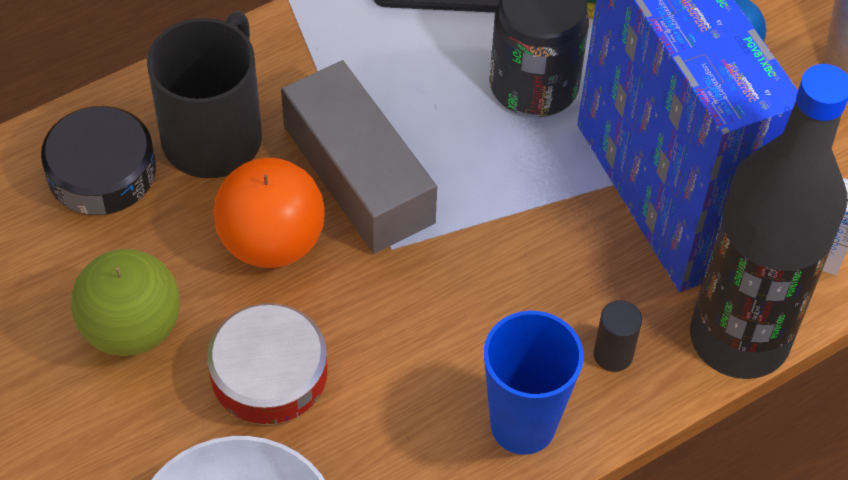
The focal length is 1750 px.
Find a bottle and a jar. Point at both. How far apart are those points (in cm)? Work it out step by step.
Bottle: pixel (774, 237), depth ≈ 112.7 cm
Jar: pixel (538, 54), depth ≈ 133.5 cm
Difference in the image plane ≈ 19.7 cm
Depth difference = 133.5 - 112.7 = 20.8 cm
Total distance = sqrt(difference in the image plane^2 + depth difference^2) = sqrt(19.7^2 + 20.8^2) = 28.6 cm
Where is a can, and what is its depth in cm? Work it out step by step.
Pixel: (98, 160)
Edge pixels: (44, 170), (153, 150)
Apparent span = sqrt((153 - 44)^2 + (170 - 150)^2) = 111 px
True span ≈ 8.3 cm
Depth = focal length * true span / apparent span = 1750 * 8.3 / 111 = 130.9 cm
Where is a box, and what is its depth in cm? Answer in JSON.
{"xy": [679, 115], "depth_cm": 120.6}
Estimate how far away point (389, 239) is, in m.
1.328
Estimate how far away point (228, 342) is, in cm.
125.0
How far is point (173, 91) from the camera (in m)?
1.379
